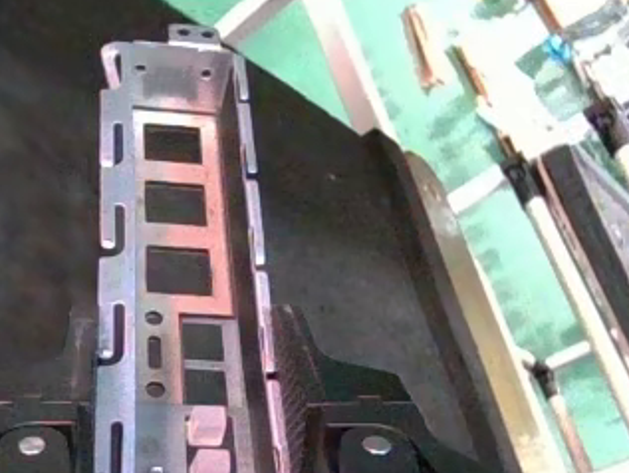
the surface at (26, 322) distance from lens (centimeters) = 23.4
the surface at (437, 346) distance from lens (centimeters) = 44.2
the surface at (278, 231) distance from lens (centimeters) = 38.2
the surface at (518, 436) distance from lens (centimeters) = 43.9
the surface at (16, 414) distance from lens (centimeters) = 12.2
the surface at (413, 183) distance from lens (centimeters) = 51.7
